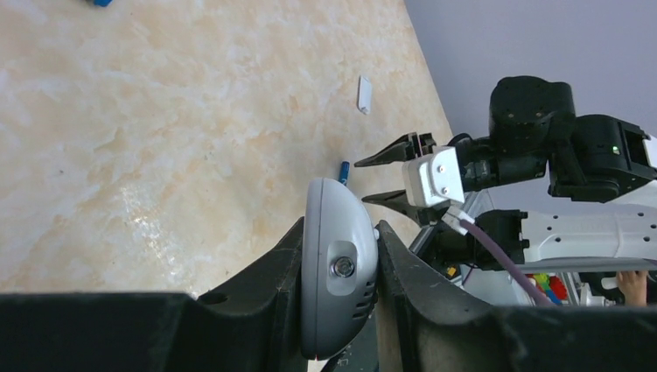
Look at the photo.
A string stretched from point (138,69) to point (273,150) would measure 6.1 in.
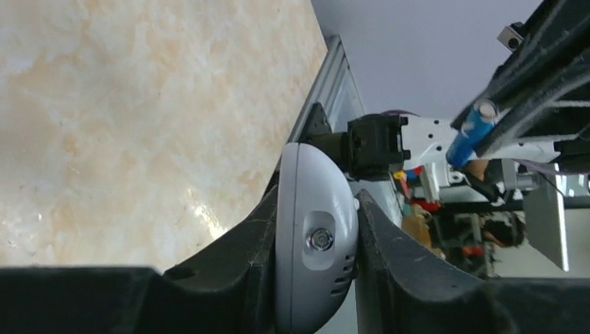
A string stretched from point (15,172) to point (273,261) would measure 8.8 in.
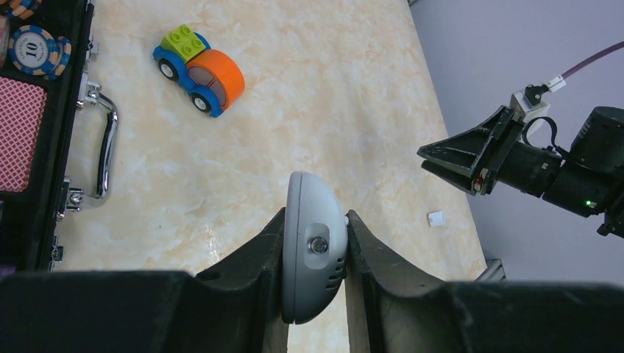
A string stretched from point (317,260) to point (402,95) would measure 25.4 in.
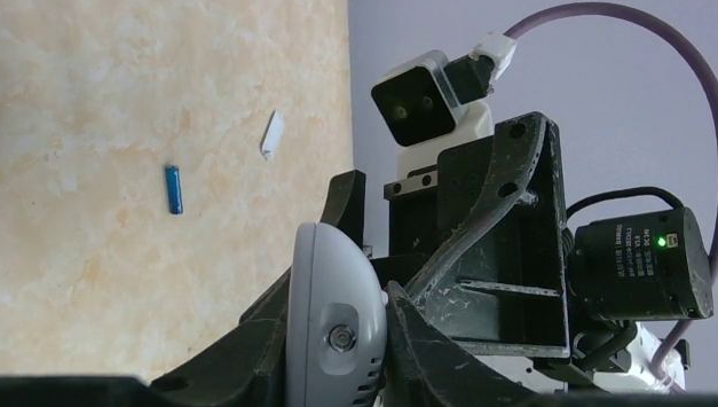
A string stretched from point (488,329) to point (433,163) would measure 4.4 in.
